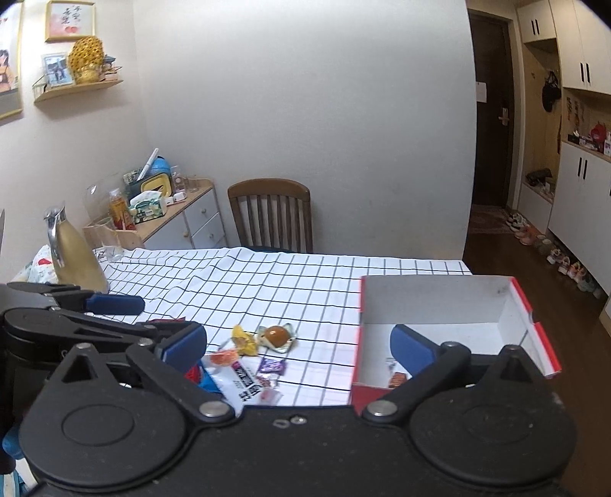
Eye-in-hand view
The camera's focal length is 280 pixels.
### Guess how far the box located at 451,302 is from the lens.
430 mm.

### Given the wooden chair located at 271,214 and the yellow wrapper located at 244,338, return the one farther from the camera.
The wooden chair.

### Say how far the box located at 451,302 is from the gold jug located at 76,260.
839 mm.

### Q: distance between the surface at 152,86 and the yellow wrapper located at 244,338?
1374 mm.

### The purple candy located at 272,366 or the cluttered side cabinet located at 183,226: which one is farther away from the camera?
The cluttered side cabinet.

